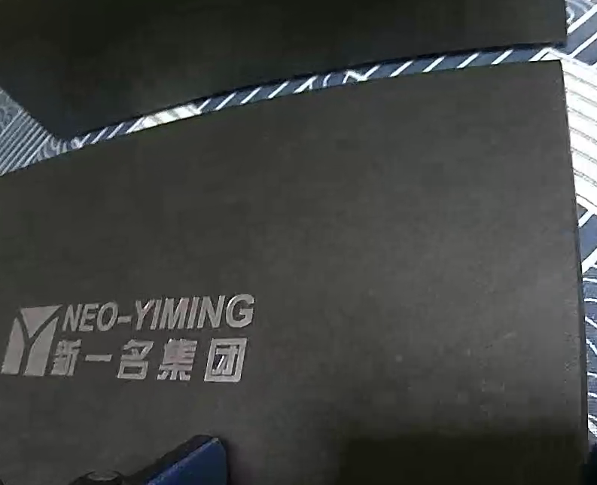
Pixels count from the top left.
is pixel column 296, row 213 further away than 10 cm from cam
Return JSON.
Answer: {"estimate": true}
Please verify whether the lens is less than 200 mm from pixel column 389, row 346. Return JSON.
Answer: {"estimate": true}
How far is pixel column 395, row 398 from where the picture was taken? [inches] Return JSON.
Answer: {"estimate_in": 5.0}
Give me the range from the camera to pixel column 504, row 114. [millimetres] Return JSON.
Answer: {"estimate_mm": 153}
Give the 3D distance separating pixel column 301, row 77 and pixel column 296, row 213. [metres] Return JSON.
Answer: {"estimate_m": 0.135}
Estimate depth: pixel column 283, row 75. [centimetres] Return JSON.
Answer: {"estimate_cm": 27.6}
